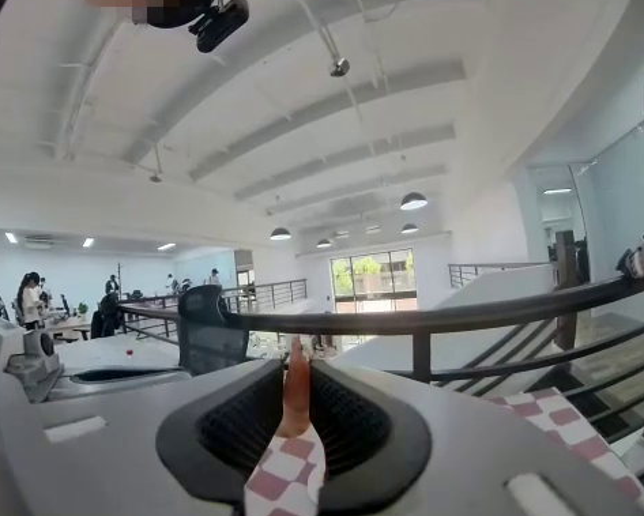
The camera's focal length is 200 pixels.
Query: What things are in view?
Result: Railings, mesh chair, hanging lamps, window, people, tables, checkered material
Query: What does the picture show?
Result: A wide-angle view of a bright white office-like space with dark railings, hanging lamps, a few people on the left, and a pink-and-white checkered item near the camera.
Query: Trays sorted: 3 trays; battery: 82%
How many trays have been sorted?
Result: 3 trays
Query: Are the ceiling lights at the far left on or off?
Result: On
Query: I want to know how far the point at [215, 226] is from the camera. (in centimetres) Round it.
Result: 457
